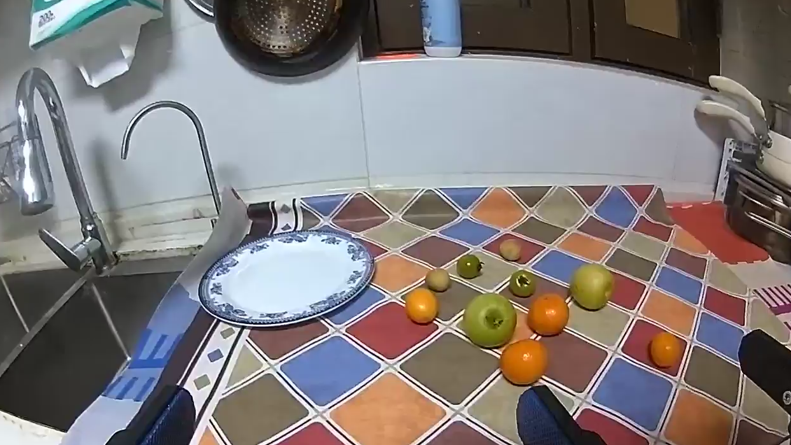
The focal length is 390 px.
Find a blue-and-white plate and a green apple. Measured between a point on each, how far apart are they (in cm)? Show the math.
Blue-and-white plate: at (287, 277), depth ~ 48.2 cm
Green apple: at (489, 317), depth ~ 32.5 cm
Difference in the image plane ~ 20.3 cm
Depth difference = 48.2 - 32.5 = 15.7 cm
Total distance = sqrt(difference in the image plane**2 + depth difference**2) = sqrt(20.3**2 + 15.7**2) = 25.7 cm
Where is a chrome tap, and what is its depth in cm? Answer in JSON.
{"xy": [93, 248], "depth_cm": 57.3}
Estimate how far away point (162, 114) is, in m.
0.563
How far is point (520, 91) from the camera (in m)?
0.512
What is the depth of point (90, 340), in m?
0.443
